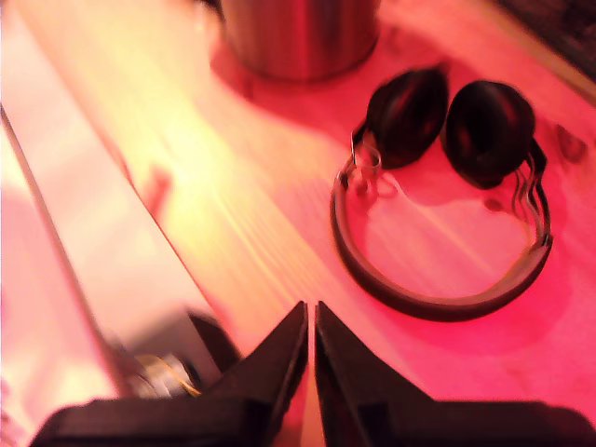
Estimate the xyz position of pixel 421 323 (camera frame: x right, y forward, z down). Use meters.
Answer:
(0.084, 0.305, 0.072)

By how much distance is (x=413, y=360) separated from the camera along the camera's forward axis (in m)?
0.293

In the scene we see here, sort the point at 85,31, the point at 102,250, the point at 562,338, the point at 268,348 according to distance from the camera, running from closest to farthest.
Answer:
the point at 268,348
the point at 562,338
the point at 102,250
the point at 85,31

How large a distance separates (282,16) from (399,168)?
0.161 metres

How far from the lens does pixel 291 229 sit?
34.8 cm

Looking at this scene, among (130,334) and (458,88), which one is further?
(458,88)

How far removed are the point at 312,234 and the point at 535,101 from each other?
0.241m

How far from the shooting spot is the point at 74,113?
0.430 meters

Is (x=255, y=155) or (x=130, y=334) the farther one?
(x=255, y=155)

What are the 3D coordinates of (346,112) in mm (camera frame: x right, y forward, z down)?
(41, 401, -106)

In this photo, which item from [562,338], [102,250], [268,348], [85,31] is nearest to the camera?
[268,348]

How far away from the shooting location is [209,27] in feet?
1.548

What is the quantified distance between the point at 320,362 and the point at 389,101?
256mm

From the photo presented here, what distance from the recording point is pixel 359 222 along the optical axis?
0.346 meters

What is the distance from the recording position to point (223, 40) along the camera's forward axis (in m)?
0.460

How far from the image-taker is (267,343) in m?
0.101

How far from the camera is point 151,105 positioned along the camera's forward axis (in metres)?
0.427

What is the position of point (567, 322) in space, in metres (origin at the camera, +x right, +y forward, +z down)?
(0.185, 0.299, 0.070)

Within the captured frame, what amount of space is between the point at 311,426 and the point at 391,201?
0.596 feet

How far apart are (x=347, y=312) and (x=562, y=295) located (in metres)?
0.154

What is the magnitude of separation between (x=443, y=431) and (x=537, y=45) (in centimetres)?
46.8

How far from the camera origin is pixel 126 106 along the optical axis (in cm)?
42.9

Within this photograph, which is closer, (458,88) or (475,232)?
(475,232)
